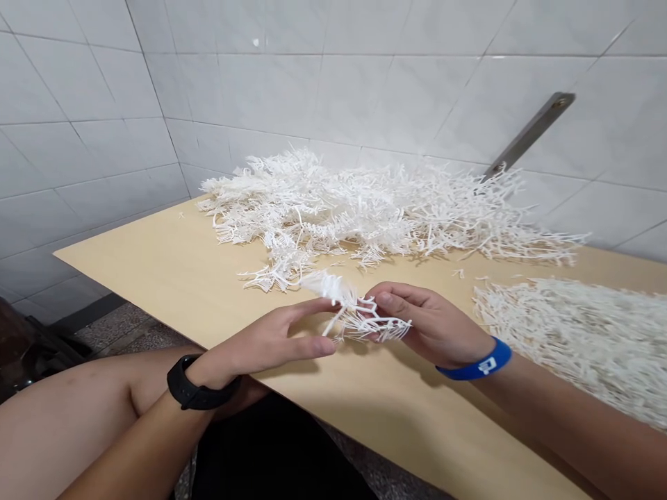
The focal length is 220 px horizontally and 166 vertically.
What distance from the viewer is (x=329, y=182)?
1.230ft

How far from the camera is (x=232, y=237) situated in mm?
392

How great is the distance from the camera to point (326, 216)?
43.2 centimetres

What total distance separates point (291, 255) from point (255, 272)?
64 millimetres

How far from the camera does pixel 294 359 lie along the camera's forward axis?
16.8 cm

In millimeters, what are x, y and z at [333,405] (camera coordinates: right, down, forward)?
(-1, 205, 219)

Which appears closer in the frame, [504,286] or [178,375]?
[178,375]

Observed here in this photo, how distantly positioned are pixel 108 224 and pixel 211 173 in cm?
47.6

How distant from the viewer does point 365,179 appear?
0.502m

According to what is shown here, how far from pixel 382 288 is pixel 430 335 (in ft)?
0.201

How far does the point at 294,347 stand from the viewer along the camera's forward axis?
0.166 metres

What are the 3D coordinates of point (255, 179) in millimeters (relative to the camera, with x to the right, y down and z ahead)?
(-163, -196, 440)

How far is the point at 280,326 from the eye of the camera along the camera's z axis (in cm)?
20.1

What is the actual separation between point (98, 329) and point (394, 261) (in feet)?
4.316

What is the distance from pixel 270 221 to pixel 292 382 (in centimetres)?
30.0

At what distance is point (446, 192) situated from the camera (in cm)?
45.2

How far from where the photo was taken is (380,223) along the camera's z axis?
1.202 feet

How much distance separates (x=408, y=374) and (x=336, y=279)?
174 mm

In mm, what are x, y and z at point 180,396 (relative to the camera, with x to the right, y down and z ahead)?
(-128, 165, 161)
